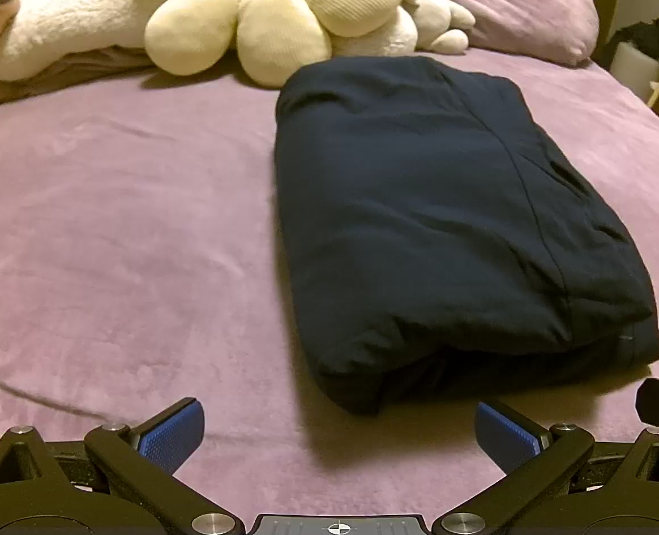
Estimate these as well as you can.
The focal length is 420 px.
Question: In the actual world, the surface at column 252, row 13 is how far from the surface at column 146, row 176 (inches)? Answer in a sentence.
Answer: The distance of the surface at column 252, row 13 from the surface at column 146, row 176 is about 13.5 in.

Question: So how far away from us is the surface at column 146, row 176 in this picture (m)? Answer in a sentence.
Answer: The surface at column 146, row 176 has a depth from the camera of 0.447 m.

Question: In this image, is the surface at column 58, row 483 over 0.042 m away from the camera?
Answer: Yes

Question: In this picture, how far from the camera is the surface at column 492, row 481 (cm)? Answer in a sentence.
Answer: The surface at column 492, row 481 sits 21.5 cm from the camera.

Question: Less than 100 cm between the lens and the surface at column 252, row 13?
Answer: Yes

